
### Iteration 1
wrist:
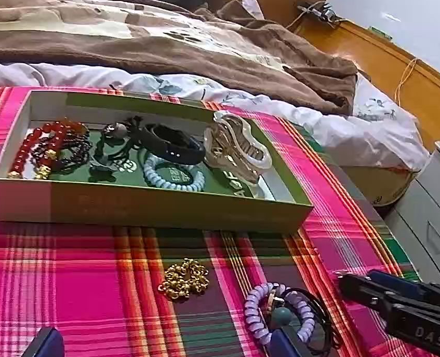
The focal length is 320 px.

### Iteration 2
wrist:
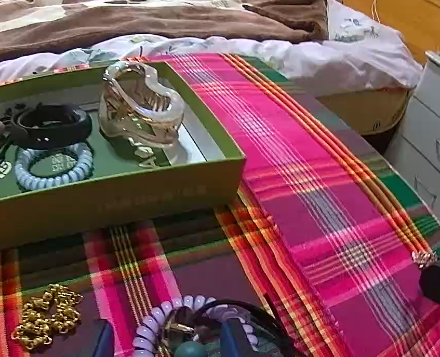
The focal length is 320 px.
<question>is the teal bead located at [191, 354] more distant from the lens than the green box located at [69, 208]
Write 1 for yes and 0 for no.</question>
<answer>0</answer>
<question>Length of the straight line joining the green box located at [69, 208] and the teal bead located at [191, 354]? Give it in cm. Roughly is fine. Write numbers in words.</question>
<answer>nine centimetres</answer>
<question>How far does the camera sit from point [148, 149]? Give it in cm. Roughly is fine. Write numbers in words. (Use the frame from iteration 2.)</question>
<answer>twenty-two centimetres</answer>
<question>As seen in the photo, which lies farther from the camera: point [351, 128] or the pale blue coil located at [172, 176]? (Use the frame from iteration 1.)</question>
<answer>point [351, 128]</answer>
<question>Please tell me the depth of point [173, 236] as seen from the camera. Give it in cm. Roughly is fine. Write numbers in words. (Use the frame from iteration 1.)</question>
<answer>twenty-two centimetres</answer>
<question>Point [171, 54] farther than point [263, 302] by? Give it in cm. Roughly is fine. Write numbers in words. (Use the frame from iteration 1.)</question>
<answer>sixty-two centimetres</answer>
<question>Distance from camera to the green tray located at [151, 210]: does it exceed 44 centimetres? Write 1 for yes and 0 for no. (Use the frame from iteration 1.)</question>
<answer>0</answer>
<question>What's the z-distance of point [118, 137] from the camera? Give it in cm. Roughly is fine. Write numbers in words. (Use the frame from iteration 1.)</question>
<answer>twenty-nine centimetres</answer>
